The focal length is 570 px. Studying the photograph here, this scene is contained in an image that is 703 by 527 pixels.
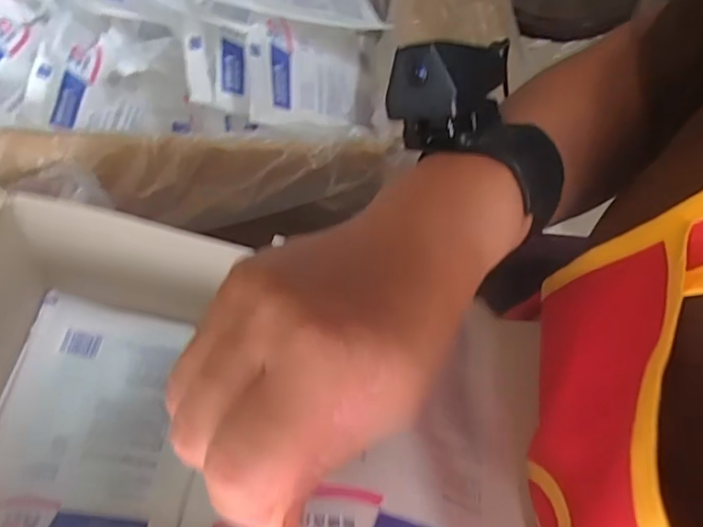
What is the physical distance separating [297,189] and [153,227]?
0.233 metres

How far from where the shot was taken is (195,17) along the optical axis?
1.863 ft

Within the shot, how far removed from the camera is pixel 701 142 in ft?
0.721

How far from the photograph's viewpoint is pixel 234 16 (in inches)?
21.96

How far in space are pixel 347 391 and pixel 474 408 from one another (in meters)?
0.110

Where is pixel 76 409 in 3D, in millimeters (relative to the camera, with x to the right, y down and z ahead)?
(-192, 104, 417)

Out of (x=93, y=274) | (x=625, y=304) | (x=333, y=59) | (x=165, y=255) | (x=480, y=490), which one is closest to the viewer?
(x=625, y=304)

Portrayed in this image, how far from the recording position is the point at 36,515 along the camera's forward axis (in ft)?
1.265

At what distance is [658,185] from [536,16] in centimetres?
127.8

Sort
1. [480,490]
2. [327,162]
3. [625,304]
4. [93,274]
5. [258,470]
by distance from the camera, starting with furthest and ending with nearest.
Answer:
[327,162], [93,274], [480,490], [625,304], [258,470]

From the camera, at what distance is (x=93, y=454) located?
0.409 metres

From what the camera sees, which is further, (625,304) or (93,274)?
(93,274)

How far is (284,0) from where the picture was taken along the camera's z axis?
1.879 ft

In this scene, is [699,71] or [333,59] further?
[333,59]

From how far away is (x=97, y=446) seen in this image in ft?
1.350

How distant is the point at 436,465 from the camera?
22.0 centimetres

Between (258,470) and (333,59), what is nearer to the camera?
(258,470)

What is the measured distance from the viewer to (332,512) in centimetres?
19.0

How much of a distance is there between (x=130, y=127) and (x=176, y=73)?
3.26 inches

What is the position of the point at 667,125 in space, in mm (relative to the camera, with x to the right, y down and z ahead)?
(148, -65, 254)

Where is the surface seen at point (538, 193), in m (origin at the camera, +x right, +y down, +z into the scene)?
(0.081, -0.030, 0.239)

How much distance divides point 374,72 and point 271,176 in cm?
21.0

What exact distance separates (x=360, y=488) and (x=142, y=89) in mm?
591
